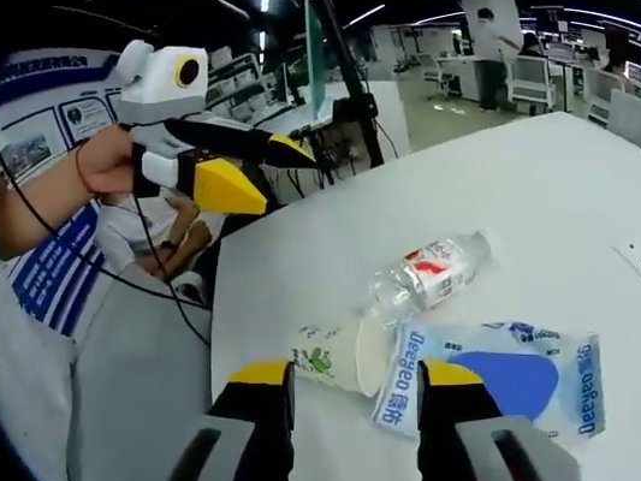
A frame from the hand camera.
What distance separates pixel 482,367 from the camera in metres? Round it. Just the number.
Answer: 0.17
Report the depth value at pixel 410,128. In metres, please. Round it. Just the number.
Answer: 2.77
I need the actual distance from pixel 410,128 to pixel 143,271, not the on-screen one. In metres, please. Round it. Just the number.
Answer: 3.15
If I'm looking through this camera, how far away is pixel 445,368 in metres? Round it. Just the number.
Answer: 0.08
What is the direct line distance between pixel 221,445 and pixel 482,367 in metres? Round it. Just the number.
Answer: 0.21
